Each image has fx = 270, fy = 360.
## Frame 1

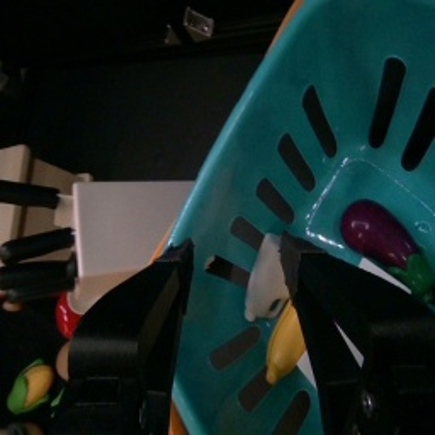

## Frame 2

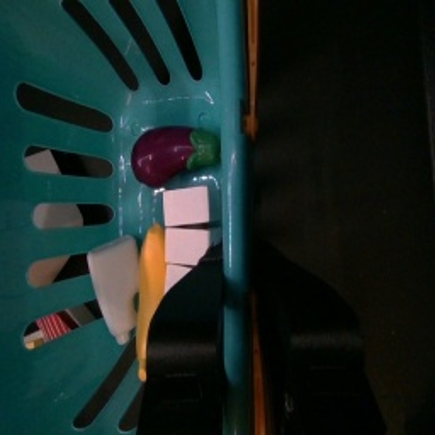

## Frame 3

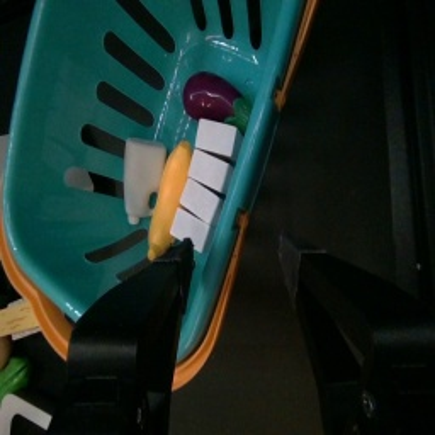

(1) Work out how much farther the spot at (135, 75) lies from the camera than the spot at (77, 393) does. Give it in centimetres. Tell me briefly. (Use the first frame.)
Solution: Looks like 44 centimetres.
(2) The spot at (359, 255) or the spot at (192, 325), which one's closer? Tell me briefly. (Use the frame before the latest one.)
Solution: It looks like the spot at (192, 325) is nearer.
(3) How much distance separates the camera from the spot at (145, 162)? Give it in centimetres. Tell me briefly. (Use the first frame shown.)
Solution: It's about 45 centimetres away.
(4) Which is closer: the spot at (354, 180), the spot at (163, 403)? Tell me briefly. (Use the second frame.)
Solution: The closer one is the spot at (163, 403).
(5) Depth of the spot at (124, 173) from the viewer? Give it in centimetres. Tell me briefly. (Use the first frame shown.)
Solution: Roughly 48 centimetres.
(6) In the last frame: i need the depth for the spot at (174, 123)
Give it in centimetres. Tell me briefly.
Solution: About 29 centimetres.
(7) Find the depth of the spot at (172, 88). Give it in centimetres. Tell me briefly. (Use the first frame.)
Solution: Estimated at 45 centimetres.
